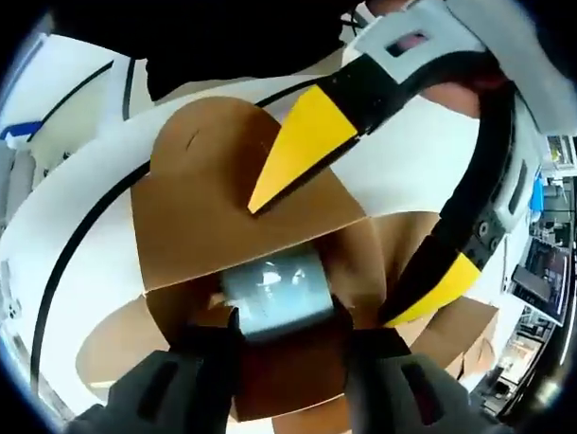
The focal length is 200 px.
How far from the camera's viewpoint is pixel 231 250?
0.068 metres

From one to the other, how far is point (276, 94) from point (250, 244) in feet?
0.433

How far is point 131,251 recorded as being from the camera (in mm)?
126

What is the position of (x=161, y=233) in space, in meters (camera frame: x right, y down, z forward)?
(-0.052, 0.007, 0.070)

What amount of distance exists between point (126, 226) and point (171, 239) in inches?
4.09

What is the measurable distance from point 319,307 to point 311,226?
0.180ft

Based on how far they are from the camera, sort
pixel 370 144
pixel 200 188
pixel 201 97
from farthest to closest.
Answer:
pixel 370 144 > pixel 201 97 > pixel 200 188

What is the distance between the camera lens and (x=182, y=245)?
68 mm

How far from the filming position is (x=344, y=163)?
0.516 ft

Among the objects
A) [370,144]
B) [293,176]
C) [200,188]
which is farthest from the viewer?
[370,144]

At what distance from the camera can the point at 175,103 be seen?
0.428 feet

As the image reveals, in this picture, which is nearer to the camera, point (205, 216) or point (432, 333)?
point (205, 216)

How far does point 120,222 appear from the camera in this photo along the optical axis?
4.86 inches

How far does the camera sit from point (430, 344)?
13.8 cm

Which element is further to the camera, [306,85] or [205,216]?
[306,85]

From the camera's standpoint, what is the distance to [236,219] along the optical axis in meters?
0.075

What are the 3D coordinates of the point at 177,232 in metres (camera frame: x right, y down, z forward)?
(-0.044, 0.006, 0.071)

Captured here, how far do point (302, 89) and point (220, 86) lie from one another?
71 millimetres

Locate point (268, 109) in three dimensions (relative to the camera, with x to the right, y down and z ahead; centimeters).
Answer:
(-1.7, -8.7, 14.4)

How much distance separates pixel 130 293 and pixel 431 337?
0.305m

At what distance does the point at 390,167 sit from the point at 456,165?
0.437ft

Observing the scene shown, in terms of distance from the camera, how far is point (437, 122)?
7.22 inches
